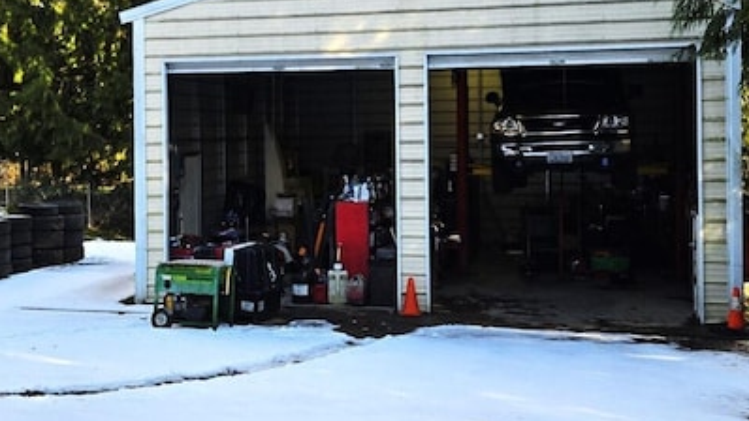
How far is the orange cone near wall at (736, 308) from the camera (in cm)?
915.6
